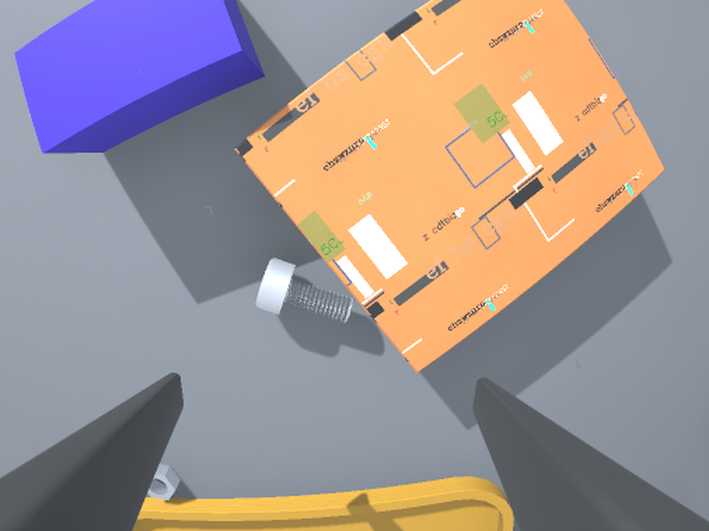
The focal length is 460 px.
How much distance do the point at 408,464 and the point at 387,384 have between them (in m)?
0.053

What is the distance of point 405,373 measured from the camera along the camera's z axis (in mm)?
221

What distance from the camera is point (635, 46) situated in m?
0.187

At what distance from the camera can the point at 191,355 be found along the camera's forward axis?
0.705 ft

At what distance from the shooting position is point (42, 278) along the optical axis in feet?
0.666

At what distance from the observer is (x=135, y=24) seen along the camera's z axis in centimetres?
13.3

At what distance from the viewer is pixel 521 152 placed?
0.164 meters

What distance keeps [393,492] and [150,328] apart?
157 millimetres

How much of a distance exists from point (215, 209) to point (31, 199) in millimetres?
104

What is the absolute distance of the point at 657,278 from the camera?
0.216m

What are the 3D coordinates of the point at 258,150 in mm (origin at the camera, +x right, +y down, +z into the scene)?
(-35, -42, 160)

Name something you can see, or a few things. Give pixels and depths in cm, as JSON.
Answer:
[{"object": "block", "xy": [138, 58], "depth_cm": 13.6}, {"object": "bolt", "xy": [285, 290], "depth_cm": 18.6}, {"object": "nut", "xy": [160, 488], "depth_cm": 22.9}, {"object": "box", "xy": [457, 156], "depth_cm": 16.4}]

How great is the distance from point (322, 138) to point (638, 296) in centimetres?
18.7

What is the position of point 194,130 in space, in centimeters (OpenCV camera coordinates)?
(-7.2, -6.0, 19.1)

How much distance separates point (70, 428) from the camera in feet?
0.735
